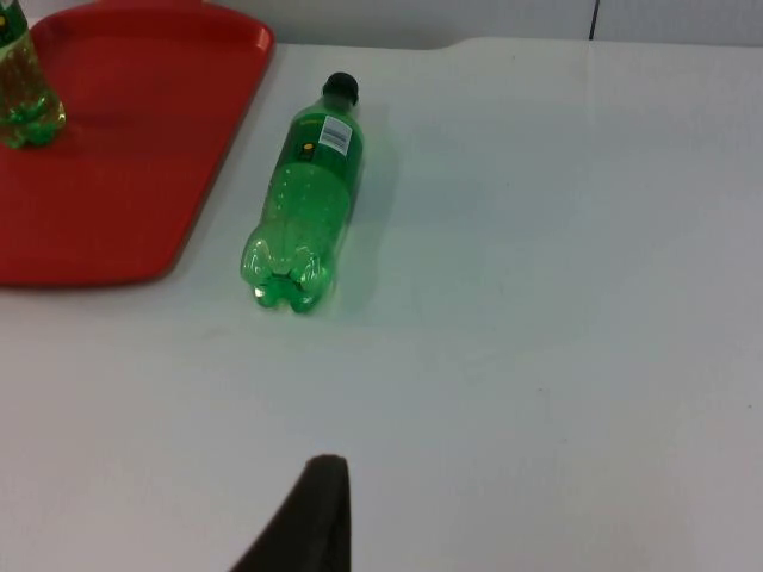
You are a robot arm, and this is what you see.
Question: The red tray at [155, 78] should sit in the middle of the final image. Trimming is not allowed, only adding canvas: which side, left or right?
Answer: Left

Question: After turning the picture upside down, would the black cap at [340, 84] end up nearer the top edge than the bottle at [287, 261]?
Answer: No

